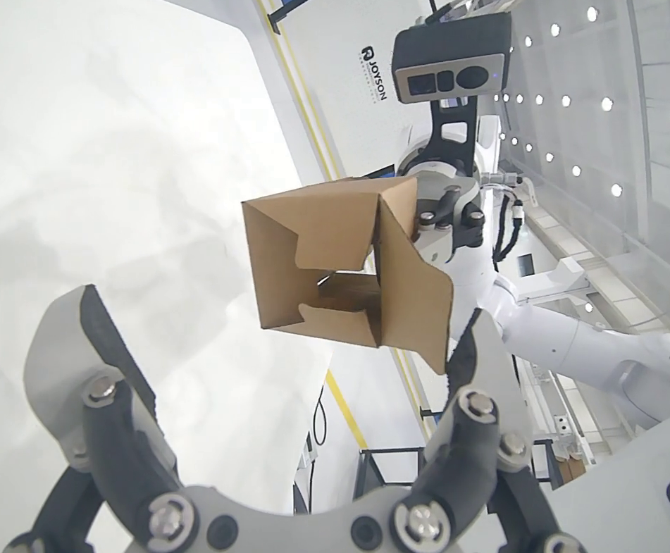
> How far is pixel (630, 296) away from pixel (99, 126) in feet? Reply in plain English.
I get 21.5 ft.
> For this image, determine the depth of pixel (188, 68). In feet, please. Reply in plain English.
Approximately 1.3 ft.
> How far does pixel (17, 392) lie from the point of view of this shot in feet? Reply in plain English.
Close to 0.5 ft.
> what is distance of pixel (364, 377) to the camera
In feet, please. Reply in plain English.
I'd say 8.7 ft.
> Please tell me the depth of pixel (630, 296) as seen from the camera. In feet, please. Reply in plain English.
The camera is 16.6 ft from pixel (630, 296).
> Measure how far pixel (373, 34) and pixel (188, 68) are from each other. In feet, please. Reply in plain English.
My estimate is 8.7 ft.
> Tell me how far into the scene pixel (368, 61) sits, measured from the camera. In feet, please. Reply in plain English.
Close to 8.6 ft.
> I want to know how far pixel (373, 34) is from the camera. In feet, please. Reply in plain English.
8.4 ft.
